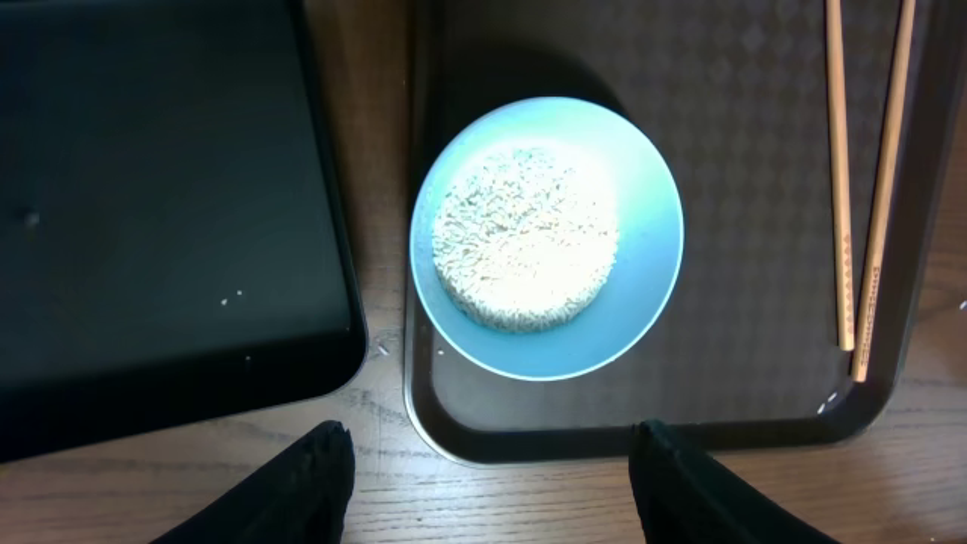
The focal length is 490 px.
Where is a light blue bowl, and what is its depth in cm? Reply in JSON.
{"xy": [555, 354], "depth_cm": 23.6}
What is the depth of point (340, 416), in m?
0.26
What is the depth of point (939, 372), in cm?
32.5
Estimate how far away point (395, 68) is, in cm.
23.1
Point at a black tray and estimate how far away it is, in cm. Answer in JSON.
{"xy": [183, 310], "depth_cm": 23.0}
